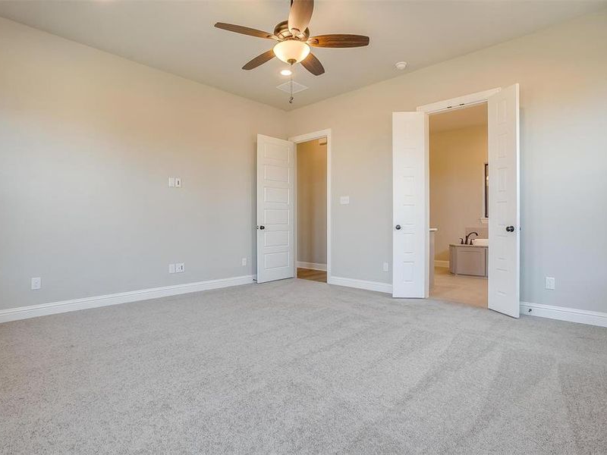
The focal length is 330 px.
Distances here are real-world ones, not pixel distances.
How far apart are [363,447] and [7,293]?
366cm

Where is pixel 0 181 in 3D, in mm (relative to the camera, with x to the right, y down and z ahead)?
(-2920, -443, 3191)

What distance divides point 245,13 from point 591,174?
11.8 feet

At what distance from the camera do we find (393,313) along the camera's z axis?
11.3ft

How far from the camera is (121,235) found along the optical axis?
13.0 feet

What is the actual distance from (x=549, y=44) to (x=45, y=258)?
563 cm

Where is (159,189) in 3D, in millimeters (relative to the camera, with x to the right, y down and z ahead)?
(-1886, -494, 4315)

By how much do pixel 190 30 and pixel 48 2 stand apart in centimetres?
121

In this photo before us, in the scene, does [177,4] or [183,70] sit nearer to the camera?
[177,4]

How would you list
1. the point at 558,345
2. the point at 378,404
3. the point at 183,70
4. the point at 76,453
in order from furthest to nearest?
the point at 183,70 > the point at 558,345 > the point at 378,404 > the point at 76,453

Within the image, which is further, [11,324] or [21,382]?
[11,324]

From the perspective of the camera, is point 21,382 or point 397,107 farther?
point 397,107

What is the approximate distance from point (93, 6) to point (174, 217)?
2.38m

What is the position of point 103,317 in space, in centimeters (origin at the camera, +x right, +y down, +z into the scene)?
(-202, 91, 334)

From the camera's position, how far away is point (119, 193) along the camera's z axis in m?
3.96

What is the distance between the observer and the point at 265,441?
142 cm

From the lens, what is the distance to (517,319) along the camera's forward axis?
10.4 feet

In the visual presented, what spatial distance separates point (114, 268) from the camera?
392 centimetres

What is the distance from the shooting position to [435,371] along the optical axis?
2.07 meters

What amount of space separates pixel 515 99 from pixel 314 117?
121 inches

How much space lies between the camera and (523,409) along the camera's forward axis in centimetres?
164

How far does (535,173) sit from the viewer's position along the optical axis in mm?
3345

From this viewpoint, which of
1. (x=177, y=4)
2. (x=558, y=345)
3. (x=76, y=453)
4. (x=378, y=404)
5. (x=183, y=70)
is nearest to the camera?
(x=76, y=453)
